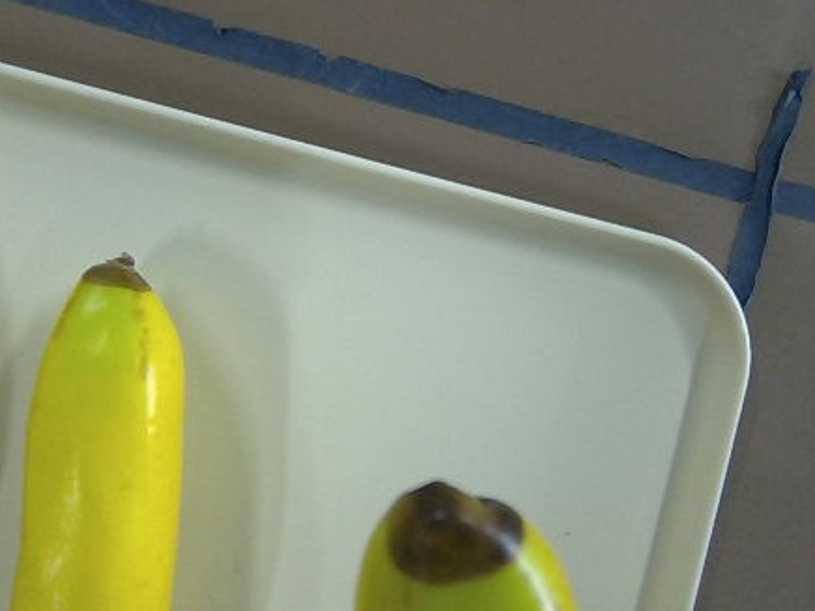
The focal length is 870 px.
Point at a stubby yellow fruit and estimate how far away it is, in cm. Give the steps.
Location: (96, 568)
Edge pixels: (27, 449), (180, 467)
Size in pixels = sqrt((180 - 27)^2 + (467 - 449)^2) = 154 px
True size: about 3.6 cm
Depth = focal length * true size / size in pixels = 870 * 3.6 / 154 = 20.3 cm
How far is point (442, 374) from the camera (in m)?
0.25
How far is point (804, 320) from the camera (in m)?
0.26
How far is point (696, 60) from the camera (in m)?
0.26
